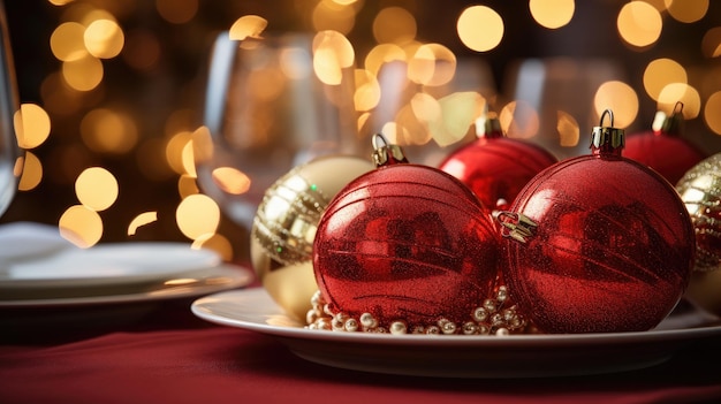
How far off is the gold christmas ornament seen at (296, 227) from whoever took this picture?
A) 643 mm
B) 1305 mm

A)

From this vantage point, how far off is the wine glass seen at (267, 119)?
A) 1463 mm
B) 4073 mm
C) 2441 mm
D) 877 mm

D)

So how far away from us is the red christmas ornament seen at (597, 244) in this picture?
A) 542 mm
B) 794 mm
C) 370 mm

A)

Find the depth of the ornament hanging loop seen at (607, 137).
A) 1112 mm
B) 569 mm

B)

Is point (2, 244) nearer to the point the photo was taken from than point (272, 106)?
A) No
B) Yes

B)

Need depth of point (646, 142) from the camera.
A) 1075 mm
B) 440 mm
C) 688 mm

C)

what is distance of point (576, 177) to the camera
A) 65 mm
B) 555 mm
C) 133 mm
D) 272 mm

B)

